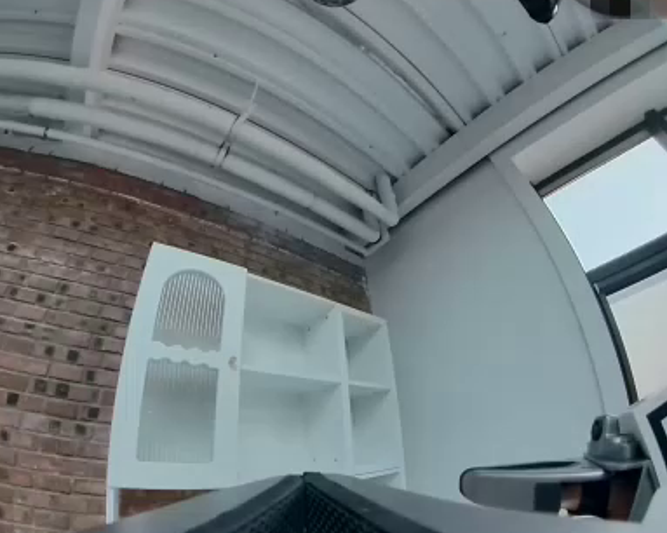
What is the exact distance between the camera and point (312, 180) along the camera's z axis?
1424mm

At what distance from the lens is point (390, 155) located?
1658mm

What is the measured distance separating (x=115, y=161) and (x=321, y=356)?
4.399 feet

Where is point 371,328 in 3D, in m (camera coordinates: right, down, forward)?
(0.180, 0.277, 1.183)

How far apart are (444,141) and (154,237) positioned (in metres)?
1.687

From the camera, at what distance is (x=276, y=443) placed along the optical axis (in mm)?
772

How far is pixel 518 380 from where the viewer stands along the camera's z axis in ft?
3.143

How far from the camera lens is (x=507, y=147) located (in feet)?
4.615

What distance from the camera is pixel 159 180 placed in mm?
1183

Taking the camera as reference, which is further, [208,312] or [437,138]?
[437,138]

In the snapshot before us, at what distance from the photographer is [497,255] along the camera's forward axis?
125.2cm

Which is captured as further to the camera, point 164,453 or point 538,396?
point 538,396

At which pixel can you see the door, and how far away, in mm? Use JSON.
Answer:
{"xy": [180, 371], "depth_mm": 536}

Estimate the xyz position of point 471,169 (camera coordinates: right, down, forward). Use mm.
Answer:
(818, -604, 1551)

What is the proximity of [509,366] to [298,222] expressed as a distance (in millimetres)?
1280

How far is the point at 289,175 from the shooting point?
1.364 meters

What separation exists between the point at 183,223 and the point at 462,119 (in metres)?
1.634
